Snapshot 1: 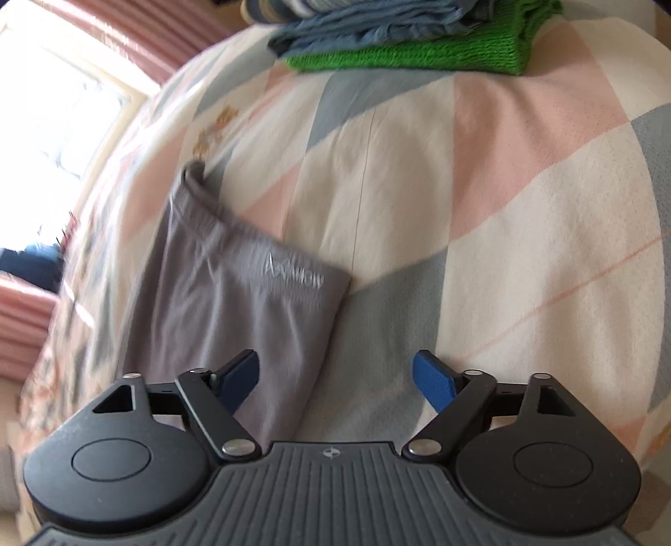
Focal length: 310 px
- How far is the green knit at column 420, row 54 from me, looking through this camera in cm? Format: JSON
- {"value_cm": 19}
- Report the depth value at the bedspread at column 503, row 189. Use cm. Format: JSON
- {"value_cm": 15}
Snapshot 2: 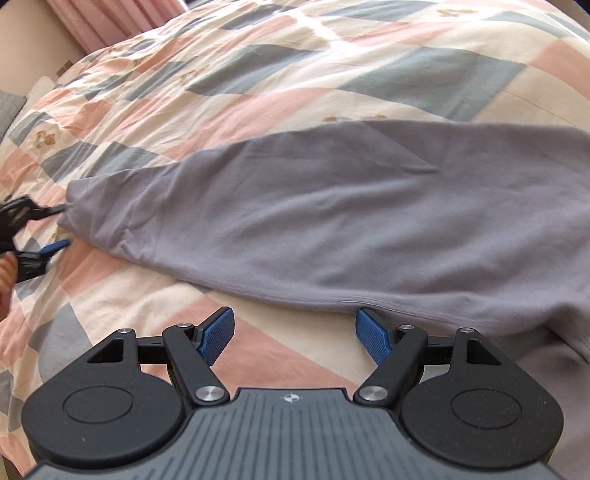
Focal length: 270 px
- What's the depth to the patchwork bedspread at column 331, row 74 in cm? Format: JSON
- {"value_cm": 27}
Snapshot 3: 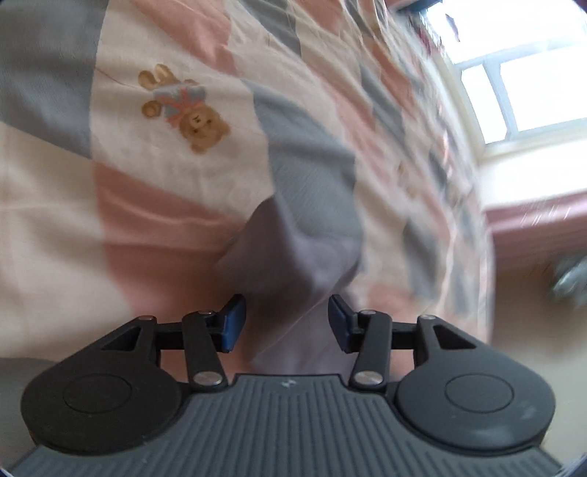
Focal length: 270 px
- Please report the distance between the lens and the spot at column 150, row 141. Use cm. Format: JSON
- {"value_cm": 14}
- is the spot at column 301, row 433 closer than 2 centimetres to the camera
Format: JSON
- {"value": false}
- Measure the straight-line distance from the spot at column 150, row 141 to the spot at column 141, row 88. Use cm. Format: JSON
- {"value_cm": 4}
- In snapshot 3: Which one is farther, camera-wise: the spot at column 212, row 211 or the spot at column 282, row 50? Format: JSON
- {"value": "spot at column 282, row 50"}
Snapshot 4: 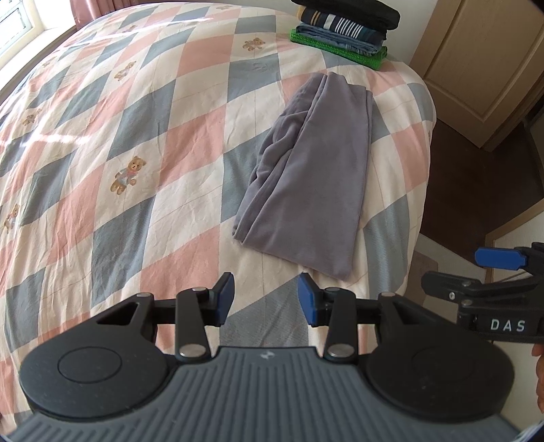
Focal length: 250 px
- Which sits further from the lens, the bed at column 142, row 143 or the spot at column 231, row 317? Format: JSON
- {"value": "bed at column 142, row 143"}
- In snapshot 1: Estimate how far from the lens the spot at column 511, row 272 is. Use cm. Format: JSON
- {"value_cm": 13}
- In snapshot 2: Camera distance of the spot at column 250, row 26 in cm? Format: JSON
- {"value_cm": 42}
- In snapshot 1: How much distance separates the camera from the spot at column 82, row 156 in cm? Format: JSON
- {"value_cm": 169}
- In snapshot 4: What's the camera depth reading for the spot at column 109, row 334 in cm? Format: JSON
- {"value_cm": 6}
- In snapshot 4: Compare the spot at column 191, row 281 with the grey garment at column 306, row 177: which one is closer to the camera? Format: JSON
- {"value": "spot at column 191, row 281"}
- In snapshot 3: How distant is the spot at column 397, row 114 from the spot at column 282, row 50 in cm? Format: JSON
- {"value_cm": 25}
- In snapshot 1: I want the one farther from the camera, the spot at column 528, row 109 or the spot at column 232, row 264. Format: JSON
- {"value": "spot at column 232, row 264"}
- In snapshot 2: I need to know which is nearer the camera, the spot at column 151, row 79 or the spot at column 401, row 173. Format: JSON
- {"value": "spot at column 401, row 173"}
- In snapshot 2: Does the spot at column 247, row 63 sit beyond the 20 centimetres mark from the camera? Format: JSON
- {"value": true}
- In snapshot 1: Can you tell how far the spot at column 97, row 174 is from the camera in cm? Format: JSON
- {"value_cm": 177}
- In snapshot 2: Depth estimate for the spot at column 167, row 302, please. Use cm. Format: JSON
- {"value_cm": 22}
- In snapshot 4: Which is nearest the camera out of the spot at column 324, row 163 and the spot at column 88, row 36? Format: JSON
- {"value": "spot at column 324, row 163"}
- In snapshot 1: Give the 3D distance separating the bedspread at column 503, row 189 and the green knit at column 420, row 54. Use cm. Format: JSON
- {"value_cm": 14}
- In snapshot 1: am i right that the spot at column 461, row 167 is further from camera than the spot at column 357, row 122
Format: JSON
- {"value": false}
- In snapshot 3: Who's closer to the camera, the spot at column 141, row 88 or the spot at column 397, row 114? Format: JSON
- {"value": "spot at column 141, row 88"}
